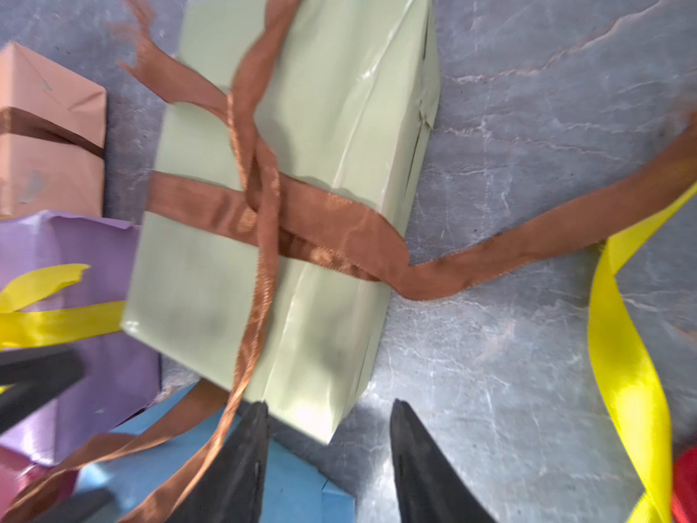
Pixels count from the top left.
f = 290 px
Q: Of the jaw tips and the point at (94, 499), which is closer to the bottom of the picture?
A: the point at (94, 499)
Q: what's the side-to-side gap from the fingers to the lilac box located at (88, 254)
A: left by 6.1 inches
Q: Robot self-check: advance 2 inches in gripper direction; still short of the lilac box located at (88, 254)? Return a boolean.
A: true
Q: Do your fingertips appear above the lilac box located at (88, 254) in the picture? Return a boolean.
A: false
